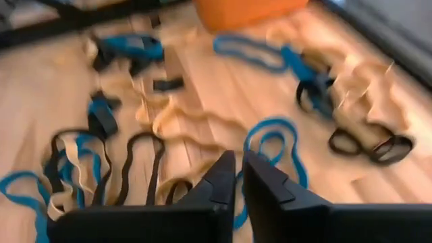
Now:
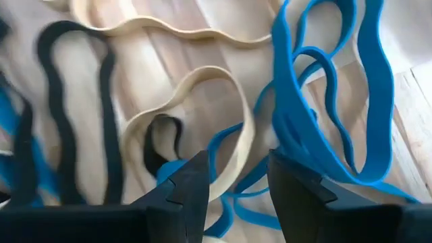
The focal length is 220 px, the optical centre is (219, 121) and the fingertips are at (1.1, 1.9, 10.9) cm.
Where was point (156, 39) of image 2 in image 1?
[188, 145]
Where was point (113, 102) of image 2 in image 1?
[157, 172]
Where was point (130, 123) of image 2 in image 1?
[163, 183]
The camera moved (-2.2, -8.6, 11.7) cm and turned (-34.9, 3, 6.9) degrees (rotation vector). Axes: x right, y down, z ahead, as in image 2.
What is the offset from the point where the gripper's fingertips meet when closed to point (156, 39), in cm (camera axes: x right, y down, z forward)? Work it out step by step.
Same point in image 1: (188, 145)
Lens distortion: small
Corrected for the turn = (188, 145) rotated by (34.9, -3, -6.9) degrees = (166, 6)
Shift in y = 6 - 39 = -33 px
Pixels from centre = 6 - 121 = -115 px
Depth = (focal length * move down - pixels from centre * move ahead) / shift = (220 * (-8.6) - (-115) * 11.7) / (-33) = (-1892 - (-1345.5)) / (-33) = -546.5 / (-33) = 16.6 cm
Right of the camera = (x - centre x) * depth / focal length = (156 - 219) * 16.6 / 220 = -4.8 cm
Down from the camera = (y - centre y) * depth / focal length = (39 - 121) * 16.6 / 220 = -6.2 cm
Offset = (right, down, depth) - fingertips = (-4.8, -6.2, 16.6) - (1.1, 1.9, 10.9) = (-5.9, -8.1, 5.7) cm
Between the fingers? no
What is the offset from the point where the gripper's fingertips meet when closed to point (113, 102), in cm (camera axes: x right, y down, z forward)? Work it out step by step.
Same point in image 1: (157, 172)
Lens distortion: small
Corrected for the turn = (157, 172) rotated by (34.9, -3, -6.9) degrees = (140, 41)
Shift in y = 41 - 102 = -61 px
Pixels from centre = 41 - 121 = -80 px
Depth = (focal length * move down - pixels from centre * move ahead) / shift = (220 * (-8.6) - (-80) * 11.7) / (-61) = (-1892 - (-936)) / (-61) = -956 / (-61) = 15.7 cm
Right of the camera = (x - centre x) * depth / focal length = (113 - 219) * 15.7 / 220 = -7.6 cm
Down from the camera = (y - centre y) * depth / focal length = (102 - 121) * 15.7 / 220 = -1.4 cm
Offset = (right, down, depth) - fingertips = (-7.6, -1.4, 15.7) - (1.1, 1.9, 10.9) = (-8.7, -3.3, 4.8) cm
Between the fingers? no
